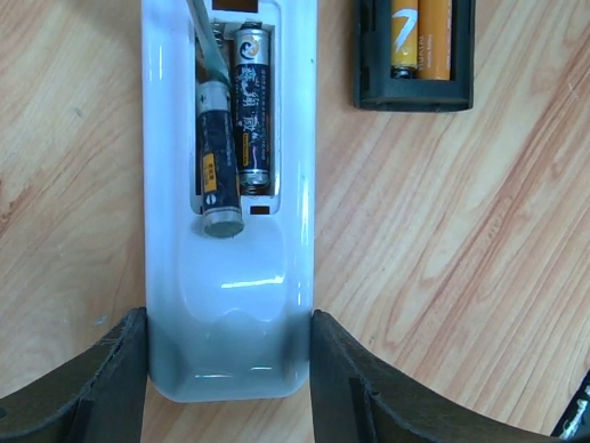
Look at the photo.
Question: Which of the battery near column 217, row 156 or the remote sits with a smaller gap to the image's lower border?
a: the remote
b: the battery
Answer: a

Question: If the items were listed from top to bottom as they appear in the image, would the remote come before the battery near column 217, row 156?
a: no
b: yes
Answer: a

